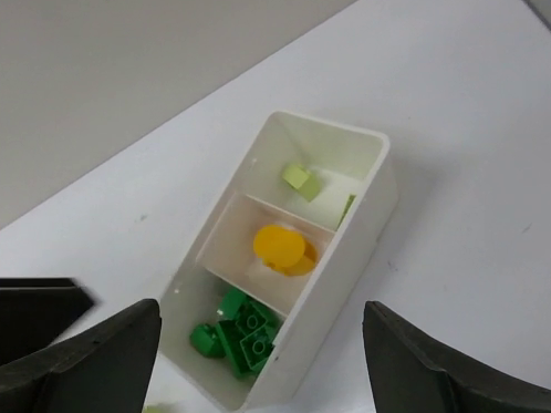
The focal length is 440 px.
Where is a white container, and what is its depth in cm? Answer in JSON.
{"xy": [346, 157], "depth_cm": 43.9}
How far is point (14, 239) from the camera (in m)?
0.748
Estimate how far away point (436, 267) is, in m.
0.404
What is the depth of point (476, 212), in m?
0.405
